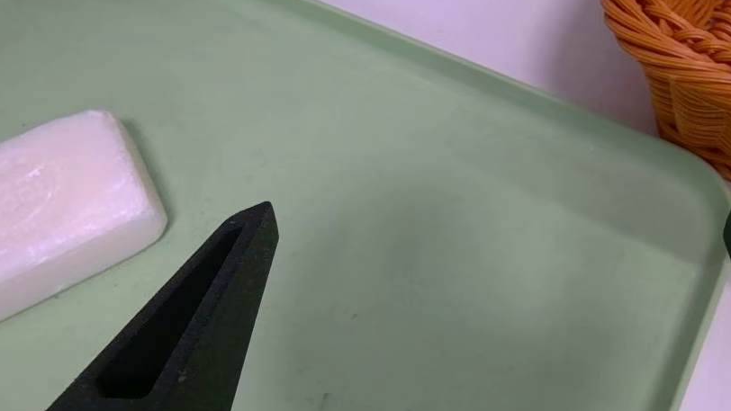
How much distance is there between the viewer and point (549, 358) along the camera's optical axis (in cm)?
20.3

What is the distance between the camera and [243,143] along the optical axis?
270 mm

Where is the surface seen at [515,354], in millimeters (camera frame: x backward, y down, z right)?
(-206, 55, 55)

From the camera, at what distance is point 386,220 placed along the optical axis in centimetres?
24.0

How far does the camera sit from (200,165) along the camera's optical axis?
0.874 feet

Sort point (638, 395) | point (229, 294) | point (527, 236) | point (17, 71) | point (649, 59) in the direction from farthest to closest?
point (17, 71) → point (527, 236) → point (638, 395) → point (649, 59) → point (229, 294)

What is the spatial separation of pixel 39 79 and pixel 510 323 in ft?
0.813

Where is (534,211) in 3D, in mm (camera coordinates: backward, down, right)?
(-233, 3, 69)

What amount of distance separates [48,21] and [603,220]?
0.287m

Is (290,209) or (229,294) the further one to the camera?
(290,209)

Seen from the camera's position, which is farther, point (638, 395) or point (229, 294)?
point (638, 395)

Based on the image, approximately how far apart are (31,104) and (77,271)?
0.338ft

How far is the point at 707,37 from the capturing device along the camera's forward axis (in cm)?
16.0

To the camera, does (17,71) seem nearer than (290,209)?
No

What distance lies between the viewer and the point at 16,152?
24.4 centimetres

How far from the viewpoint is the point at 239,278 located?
0.103m

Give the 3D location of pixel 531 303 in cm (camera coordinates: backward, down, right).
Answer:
(-21.5, 3.7, 6.3)

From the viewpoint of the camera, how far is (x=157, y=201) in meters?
0.243

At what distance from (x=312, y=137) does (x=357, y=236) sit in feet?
0.178

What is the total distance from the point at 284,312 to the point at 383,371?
4.5cm

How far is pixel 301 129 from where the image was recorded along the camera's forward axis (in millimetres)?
269

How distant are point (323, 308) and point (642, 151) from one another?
5.79 inches

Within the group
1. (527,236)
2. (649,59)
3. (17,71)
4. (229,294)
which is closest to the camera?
(229,294)
